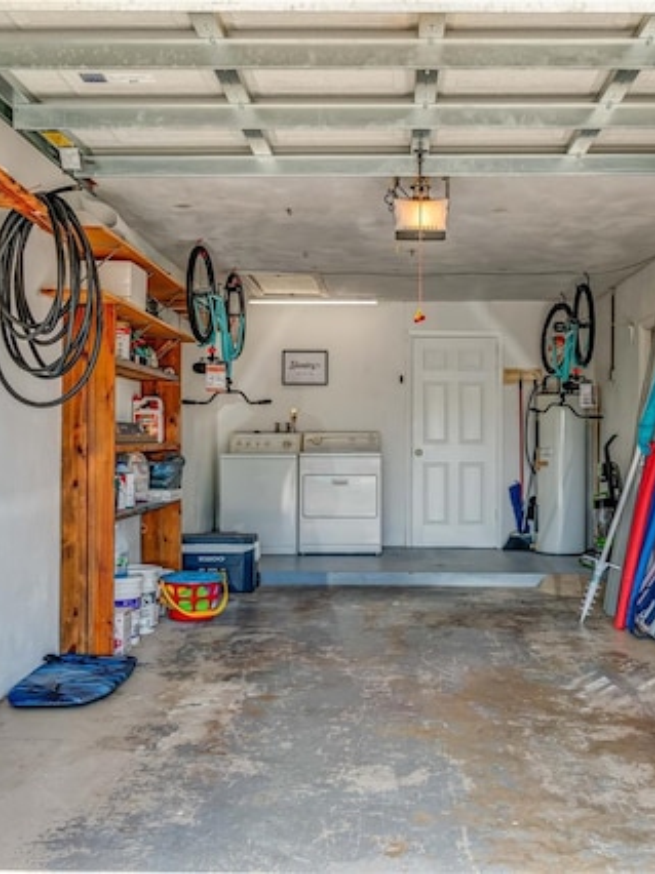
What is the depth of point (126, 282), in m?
3.838
